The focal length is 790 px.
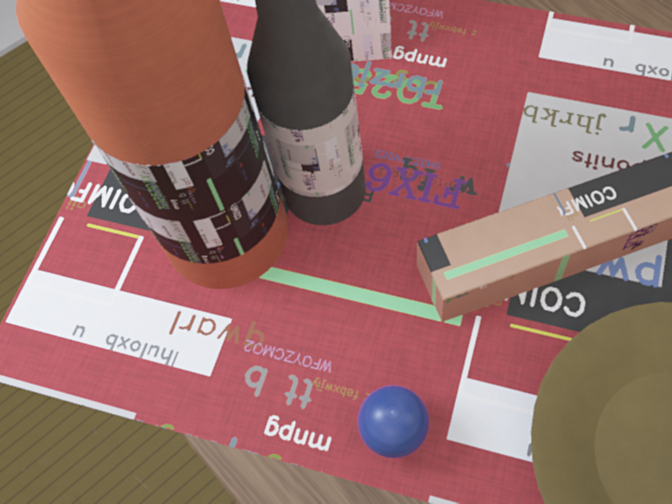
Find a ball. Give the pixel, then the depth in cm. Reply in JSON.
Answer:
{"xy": [393, 421], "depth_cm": 45.1}

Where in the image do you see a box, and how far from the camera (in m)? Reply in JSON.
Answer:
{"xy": [558, 235], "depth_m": 0.498}

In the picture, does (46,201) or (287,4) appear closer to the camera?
(287,4)

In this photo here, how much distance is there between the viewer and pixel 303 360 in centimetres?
51.8

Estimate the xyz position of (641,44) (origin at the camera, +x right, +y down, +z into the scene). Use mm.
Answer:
(238, -162, 607)

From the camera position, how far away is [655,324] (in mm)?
488

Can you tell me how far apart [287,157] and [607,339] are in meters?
0.229

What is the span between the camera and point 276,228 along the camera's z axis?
0.529 metres

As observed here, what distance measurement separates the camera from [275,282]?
545mm

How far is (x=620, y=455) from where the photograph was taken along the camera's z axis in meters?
0.467

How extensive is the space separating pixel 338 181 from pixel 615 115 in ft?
0.730

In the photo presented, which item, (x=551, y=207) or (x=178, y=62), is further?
(x=551, y=207)

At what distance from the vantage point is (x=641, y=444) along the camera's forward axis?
46.8 centimetres

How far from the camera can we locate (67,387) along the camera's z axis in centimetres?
52.6

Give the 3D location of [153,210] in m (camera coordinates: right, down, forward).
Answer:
(-0.104, -0.024, 0.457)

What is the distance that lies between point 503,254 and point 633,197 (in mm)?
95

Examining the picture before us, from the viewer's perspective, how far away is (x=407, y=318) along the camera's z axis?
0.524 m

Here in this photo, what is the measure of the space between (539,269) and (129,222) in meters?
0.291

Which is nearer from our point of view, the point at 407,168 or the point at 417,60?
the point at 407,168
